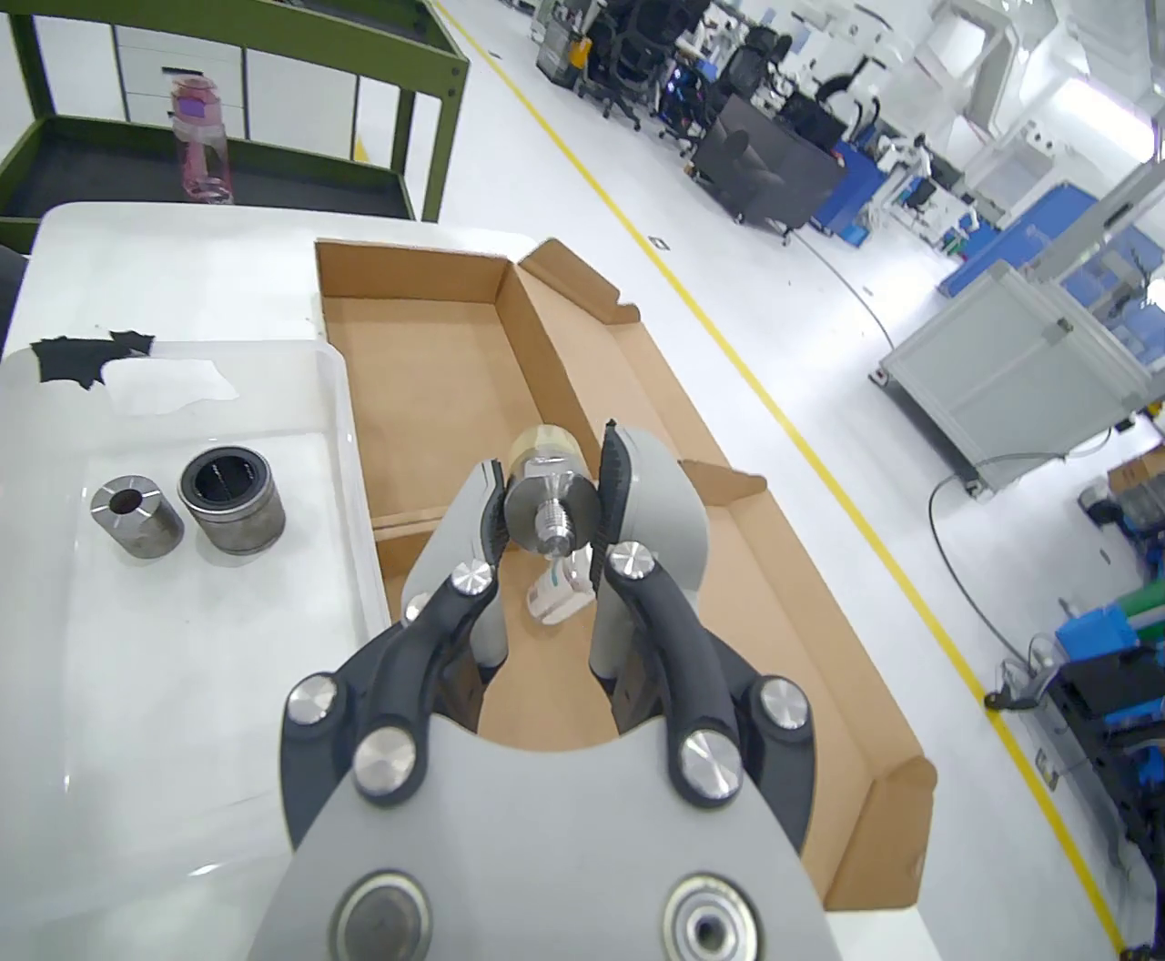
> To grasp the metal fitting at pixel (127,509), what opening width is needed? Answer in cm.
4.1 cm
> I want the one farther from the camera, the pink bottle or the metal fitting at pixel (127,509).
the pink bottle
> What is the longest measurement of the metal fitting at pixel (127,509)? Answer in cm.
6.0 cm
